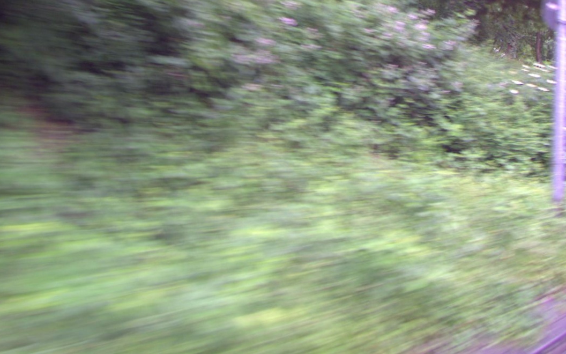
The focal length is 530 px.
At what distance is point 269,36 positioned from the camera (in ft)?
27.0

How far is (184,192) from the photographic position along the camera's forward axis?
4761 mm

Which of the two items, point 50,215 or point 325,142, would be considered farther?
point 325,142

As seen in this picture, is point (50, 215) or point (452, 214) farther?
point (452, 214)

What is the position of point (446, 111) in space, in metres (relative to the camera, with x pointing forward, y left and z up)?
(9.67, -3.01, 1.16)

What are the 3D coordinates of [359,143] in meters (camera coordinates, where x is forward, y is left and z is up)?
(7.97, -1.16, 0.49)

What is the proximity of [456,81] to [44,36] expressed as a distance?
6.58m

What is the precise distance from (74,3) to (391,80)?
5.07 metres

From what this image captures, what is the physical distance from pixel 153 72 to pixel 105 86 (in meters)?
0.82

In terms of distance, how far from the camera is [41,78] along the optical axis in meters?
6.35

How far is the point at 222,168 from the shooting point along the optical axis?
5.64m

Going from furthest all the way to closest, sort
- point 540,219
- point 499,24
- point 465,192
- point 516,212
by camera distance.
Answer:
point 499,24
point 465,192
point 540,219
point 516,212

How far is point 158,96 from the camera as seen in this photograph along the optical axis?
21.6ft

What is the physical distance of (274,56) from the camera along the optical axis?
7.71m

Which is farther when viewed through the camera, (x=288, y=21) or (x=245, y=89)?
(x=288, y=21)

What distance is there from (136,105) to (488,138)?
6.11 metres

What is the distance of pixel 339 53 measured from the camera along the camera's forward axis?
8.33 metres

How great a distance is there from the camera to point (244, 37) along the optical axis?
6996 mm

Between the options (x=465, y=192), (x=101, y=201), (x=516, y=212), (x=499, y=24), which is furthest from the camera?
(x=499, y=24)

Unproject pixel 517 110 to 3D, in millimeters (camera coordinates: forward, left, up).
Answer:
(9691, -4317, 1182)

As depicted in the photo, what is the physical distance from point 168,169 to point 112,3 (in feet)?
10.9

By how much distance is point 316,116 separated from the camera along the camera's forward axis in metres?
7.42

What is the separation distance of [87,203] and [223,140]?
7.55ft
